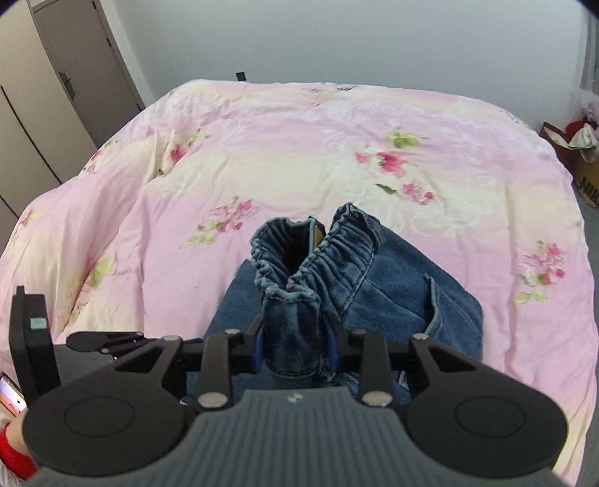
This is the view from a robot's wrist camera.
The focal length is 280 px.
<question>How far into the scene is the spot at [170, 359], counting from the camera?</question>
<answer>0.074 metres.</answer>
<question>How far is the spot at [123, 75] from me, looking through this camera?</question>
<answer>1.913 metres.</answer>
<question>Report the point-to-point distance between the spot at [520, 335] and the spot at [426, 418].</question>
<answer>0.376 metres.</answer>
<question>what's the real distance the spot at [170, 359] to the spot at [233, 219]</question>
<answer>0.470 metres.</answer>
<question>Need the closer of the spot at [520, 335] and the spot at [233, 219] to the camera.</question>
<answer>The spot at [520, 335].</answer>
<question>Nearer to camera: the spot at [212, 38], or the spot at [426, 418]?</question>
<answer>The spot at [426, 418].</answer>
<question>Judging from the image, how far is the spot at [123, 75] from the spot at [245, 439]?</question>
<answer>3.090 metres.</answer>
